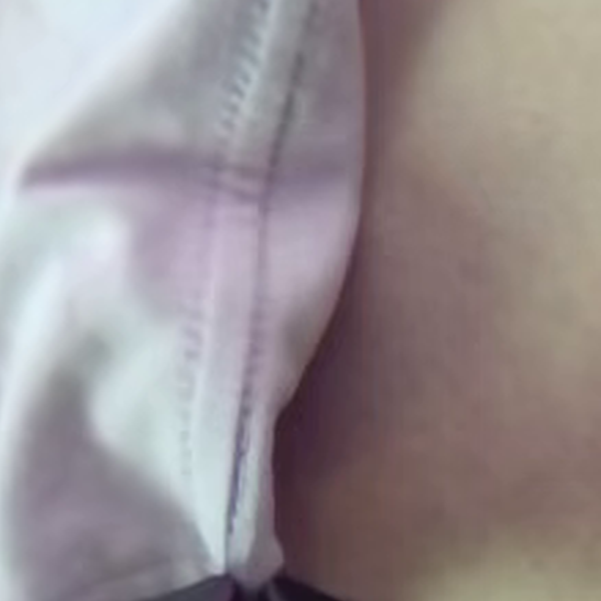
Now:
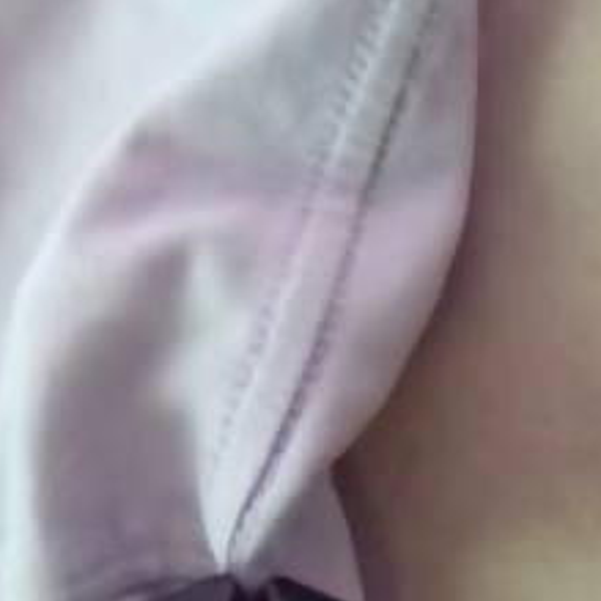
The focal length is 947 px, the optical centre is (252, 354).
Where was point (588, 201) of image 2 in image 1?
[467, 201]
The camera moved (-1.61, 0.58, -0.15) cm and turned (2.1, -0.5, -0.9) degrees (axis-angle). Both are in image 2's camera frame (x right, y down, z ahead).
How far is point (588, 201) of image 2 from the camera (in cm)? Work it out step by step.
Same point in image 1: (467, 201)
Lens distortion: too large to triangulate
Depth by eye ≈ 12.0 cm
